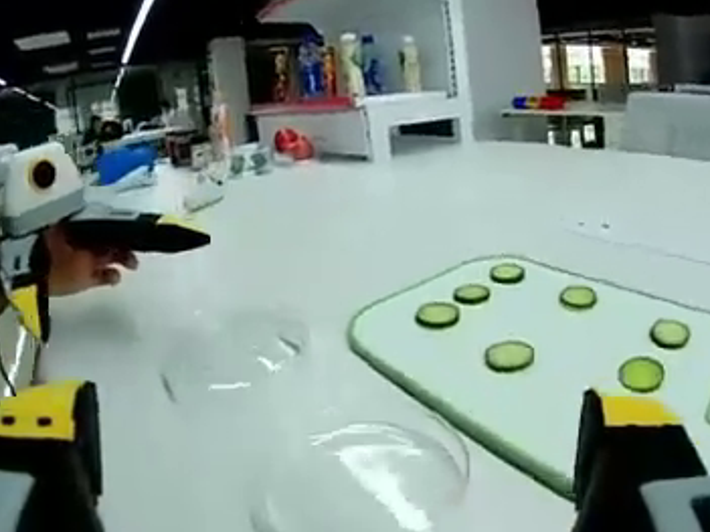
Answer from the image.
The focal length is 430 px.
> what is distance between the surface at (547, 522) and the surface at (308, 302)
Approximately 28.1 centimetres
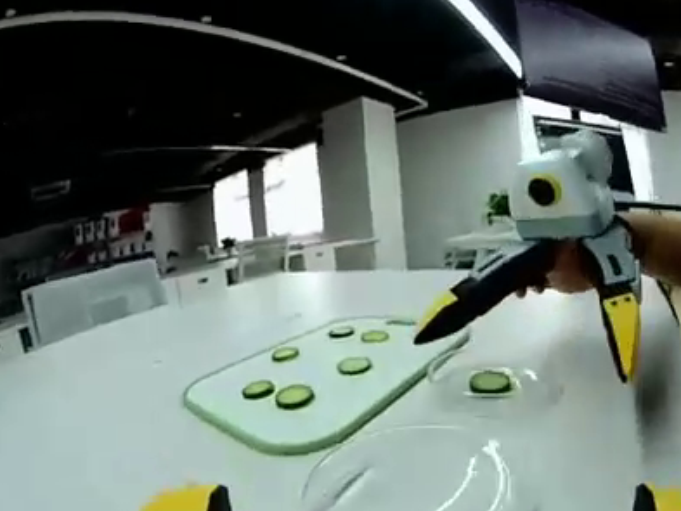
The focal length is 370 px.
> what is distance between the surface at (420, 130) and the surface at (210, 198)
Approximately 388.2 centimetres
